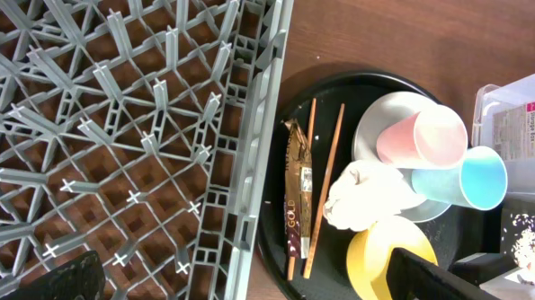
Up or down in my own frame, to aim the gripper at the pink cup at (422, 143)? To aim directly at the pink cup at (422, 143), the end effector must shift, in its own frame, down.
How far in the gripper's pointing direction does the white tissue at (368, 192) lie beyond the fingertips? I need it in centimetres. 23.1 centimetres from the fingertips.
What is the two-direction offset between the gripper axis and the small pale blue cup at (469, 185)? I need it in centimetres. The alignment correction needed for the small pale blue cup at (469, 185) in the gripper frame is 27.7 centimetres to the right and 11.3 centimetres down.
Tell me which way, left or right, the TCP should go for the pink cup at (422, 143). My answer: right.
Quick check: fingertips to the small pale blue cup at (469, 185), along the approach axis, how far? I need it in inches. 9.5 inches ahead.
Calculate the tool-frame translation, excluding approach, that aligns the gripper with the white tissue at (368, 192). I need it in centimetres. In the gripper's frame, pointing the fingers straight at the white tissue at (368, 192) calls for a shift of 14.6 centimetres to the right and 11.6 centimetres down.
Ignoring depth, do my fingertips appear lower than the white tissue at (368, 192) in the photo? Yes.
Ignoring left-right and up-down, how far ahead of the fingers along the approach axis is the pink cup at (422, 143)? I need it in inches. Roughly 9.5 inches.
